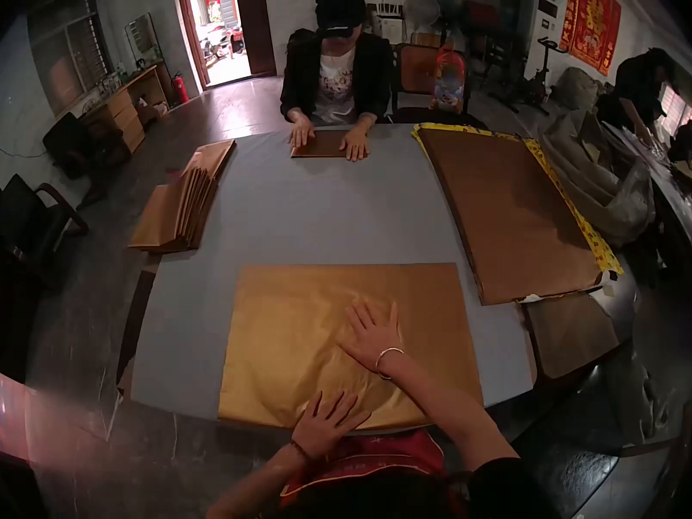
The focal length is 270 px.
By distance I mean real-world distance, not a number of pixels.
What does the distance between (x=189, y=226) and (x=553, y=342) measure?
3.126 ft

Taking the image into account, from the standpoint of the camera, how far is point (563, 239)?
61.3 centimetres

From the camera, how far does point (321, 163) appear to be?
0.787 metres

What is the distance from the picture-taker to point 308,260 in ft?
1.981

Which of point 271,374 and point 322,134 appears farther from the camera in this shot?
point 322,134

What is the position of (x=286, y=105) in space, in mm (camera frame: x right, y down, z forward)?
(-241, -630, 938)

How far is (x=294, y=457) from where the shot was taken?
352 mm

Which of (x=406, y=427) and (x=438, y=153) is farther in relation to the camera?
(x=438, y=153)

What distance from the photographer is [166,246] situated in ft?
1.865

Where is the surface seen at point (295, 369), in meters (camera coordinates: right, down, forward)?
(-0.095, 0.211, 0.471)

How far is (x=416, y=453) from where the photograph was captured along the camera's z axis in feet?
1.455

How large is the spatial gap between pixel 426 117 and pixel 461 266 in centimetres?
95.4

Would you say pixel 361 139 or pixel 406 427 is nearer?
pixel 406 427

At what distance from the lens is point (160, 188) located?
681 millimetres

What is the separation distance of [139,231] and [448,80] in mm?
1399

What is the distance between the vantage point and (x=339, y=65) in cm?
80.5

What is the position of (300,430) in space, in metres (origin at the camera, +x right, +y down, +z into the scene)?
(-0.080, 0.304, 0.397)

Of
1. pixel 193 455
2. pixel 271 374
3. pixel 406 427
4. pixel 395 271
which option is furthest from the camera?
pixel 193 455

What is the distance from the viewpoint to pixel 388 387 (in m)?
0.447

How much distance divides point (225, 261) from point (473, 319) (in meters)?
0.579

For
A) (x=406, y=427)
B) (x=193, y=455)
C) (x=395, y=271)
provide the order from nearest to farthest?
1. (x=406, y=427)
2. (x=395, y=271)
3. (x=193, y=455)

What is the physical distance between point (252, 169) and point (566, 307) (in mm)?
1003

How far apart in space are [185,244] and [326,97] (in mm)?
769
